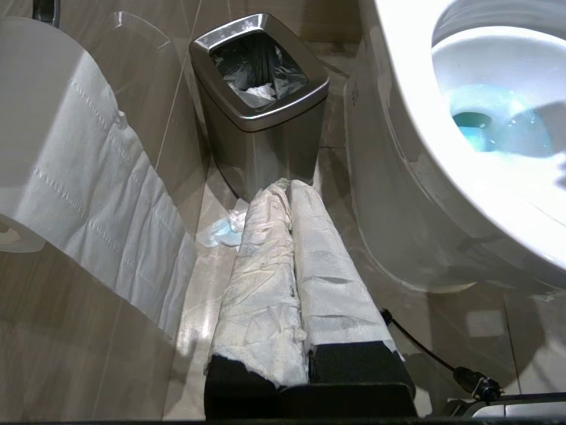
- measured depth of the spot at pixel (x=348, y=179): 37in
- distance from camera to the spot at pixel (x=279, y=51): 27in
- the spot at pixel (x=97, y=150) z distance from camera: 8in
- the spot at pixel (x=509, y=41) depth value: 24in
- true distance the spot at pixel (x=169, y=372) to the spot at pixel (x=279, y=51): 24in
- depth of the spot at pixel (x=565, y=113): 24in
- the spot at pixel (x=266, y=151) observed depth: 26in
